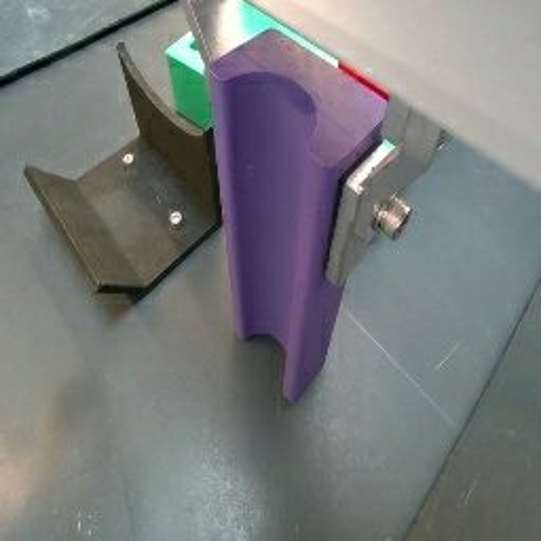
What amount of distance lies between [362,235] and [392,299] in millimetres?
149

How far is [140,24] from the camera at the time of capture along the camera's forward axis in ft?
1.421

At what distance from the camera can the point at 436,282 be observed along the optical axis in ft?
0.857

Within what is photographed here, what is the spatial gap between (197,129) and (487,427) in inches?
9.35

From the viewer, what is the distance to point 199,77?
0.987 ft

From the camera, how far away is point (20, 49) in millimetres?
372

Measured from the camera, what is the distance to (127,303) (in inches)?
9.86

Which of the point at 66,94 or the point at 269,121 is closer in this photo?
the point at 269,121

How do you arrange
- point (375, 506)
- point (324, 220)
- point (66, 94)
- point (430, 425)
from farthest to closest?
1. point (66, 94)
2. point (430, 425)
3. point (375, 506)
4. point (324, 220)

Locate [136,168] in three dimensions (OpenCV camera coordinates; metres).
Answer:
(-0.118, -0.073, 0.304)

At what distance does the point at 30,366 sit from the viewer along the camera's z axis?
0.228m

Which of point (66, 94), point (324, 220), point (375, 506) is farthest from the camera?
point (66, 94)

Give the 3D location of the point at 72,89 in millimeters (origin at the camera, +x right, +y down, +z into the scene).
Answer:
(-215, -154, 368)

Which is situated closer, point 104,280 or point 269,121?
point 269,121

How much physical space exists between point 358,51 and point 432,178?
0.276 meters

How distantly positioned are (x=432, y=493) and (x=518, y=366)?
0.089 metres

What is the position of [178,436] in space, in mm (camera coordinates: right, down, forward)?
(-54, 78, 209)

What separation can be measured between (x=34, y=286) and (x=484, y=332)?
34.3 cm

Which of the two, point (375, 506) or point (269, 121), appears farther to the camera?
point (375, 506)

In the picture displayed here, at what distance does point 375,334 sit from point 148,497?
169 mm

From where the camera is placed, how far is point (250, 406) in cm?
21.8

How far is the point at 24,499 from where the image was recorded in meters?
0.193

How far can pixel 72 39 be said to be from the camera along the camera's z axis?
15.60 inches
